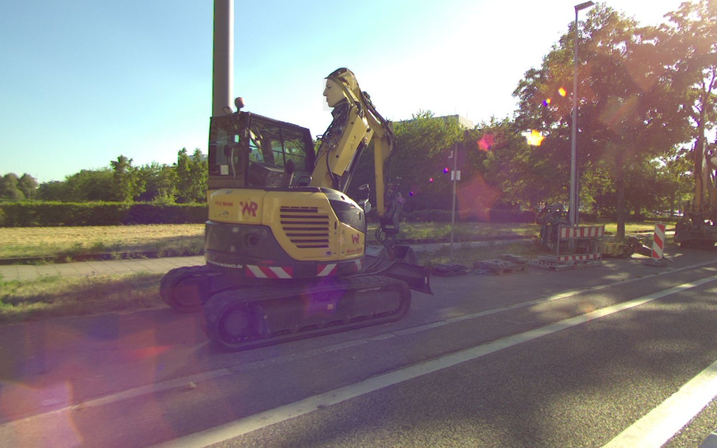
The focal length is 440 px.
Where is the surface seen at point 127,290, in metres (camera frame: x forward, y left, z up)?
(7.12, 3.65, -1.01)

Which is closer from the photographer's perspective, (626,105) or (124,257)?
(124,257)

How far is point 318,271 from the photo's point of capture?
542 centimetres

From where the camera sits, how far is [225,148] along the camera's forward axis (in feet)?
19.1

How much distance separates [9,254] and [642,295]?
42.8ft

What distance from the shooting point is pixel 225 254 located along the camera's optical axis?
17.8 feet

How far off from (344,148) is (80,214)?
13393mm

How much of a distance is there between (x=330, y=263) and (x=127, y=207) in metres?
14.0

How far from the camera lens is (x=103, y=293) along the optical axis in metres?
6.88

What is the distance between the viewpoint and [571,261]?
1180cm

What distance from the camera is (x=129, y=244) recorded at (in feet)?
38.0

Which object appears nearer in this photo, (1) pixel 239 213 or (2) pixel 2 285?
(1) pixel 239 213

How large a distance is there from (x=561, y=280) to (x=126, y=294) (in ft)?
28.2

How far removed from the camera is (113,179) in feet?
184

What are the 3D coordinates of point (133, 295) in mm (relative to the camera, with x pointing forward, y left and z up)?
(6945, 3462, -1058)

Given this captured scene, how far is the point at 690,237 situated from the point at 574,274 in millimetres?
13084

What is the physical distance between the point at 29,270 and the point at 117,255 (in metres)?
1.88

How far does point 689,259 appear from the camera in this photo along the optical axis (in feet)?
48.2

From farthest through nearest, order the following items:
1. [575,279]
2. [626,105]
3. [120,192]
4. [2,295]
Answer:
[120,192], [626,105], [575,279], [2,295]

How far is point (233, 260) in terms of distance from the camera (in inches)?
211

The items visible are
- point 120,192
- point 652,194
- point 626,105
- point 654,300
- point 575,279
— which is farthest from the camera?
point 120,192

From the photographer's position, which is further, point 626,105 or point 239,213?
point 626,105

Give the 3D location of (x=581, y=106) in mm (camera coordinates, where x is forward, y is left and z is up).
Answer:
(17696, -9080, 4594)
